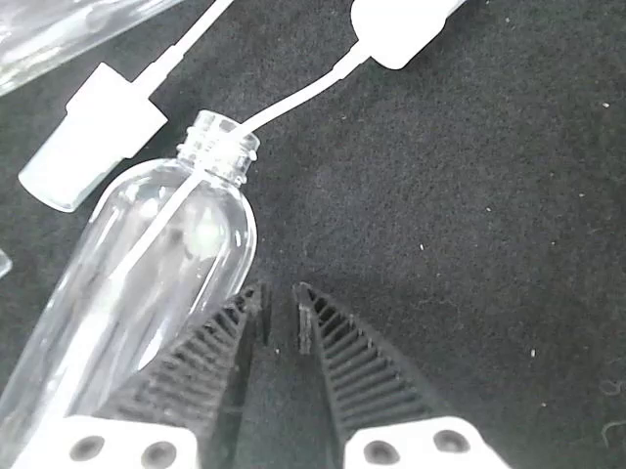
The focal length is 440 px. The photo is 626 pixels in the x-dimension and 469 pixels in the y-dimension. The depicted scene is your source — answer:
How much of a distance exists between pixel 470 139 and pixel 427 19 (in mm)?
37

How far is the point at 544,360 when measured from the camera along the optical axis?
0.130m

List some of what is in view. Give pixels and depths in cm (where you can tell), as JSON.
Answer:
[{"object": "thin dip tube", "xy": [304, 93], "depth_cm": 13.8}, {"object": "clear plastic bottle", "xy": [148, 283]}]

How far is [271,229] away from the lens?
5.34 inches

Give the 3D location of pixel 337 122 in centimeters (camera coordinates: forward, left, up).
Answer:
(13.7, -0.9, 3.3)

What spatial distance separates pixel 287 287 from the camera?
135mm

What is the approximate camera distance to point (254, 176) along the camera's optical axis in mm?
137

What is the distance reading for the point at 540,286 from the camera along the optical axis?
0.429 ft

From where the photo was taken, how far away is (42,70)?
0.141 meters

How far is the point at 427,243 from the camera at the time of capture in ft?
0.437

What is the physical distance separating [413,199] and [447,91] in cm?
3.5

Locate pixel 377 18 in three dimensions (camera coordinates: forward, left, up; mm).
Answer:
(127, -20, 60)

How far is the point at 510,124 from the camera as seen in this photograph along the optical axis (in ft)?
0.439

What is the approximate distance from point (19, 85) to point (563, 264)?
0.177 metres

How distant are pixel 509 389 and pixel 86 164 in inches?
5.37
